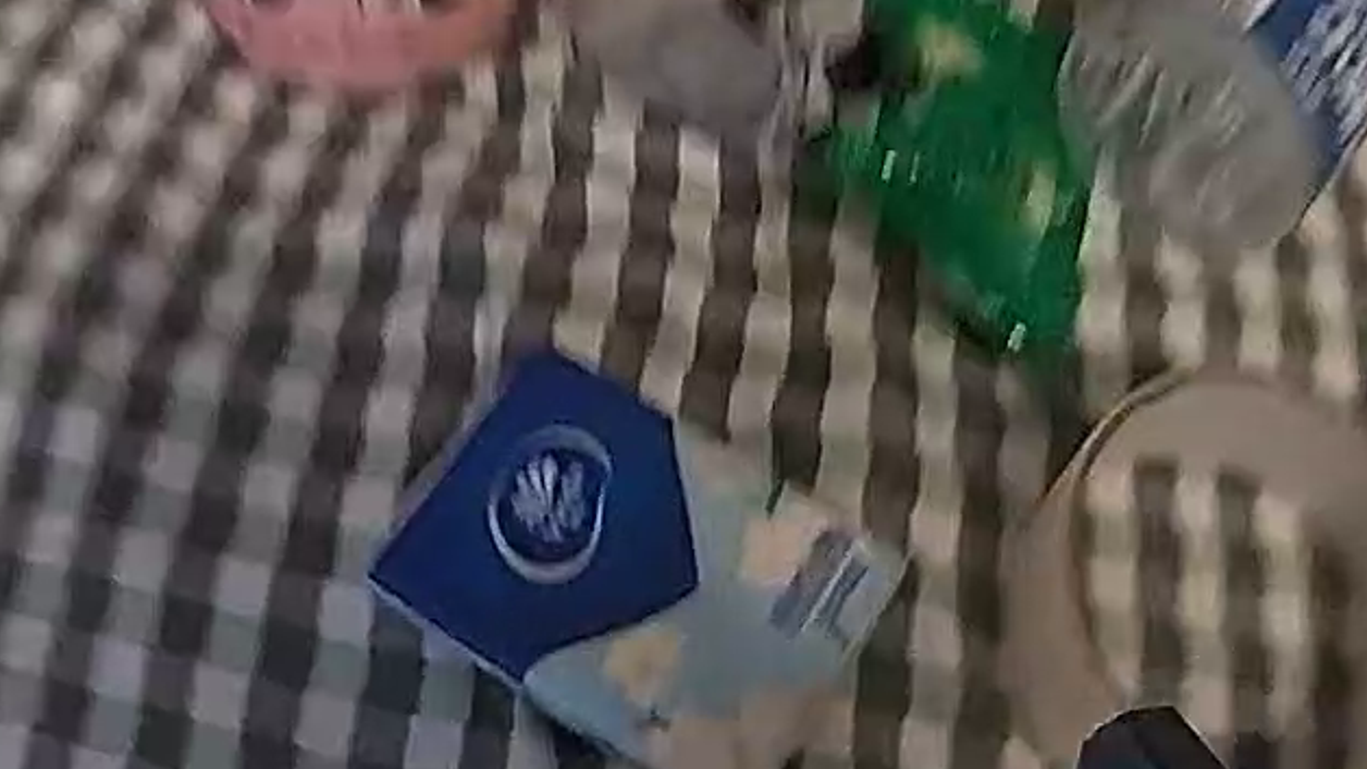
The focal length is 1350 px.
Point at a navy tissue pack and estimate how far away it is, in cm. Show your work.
Location: (601, 556)
Endpoints: (438, 464), (834, 697)
Size in the image = √((834 - 438)² + (697 - 464)²) = 459 px
Real size ≈ 7.4 cm
Distance = focal length × real size / size in the image = 1350 × 7.4 / 459 = 21.8 cm
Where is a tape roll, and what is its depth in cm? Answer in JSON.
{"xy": [1281, 438], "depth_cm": 22.4}
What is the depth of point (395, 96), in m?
0.301
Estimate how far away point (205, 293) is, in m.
0.267
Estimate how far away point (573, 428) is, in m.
0.221
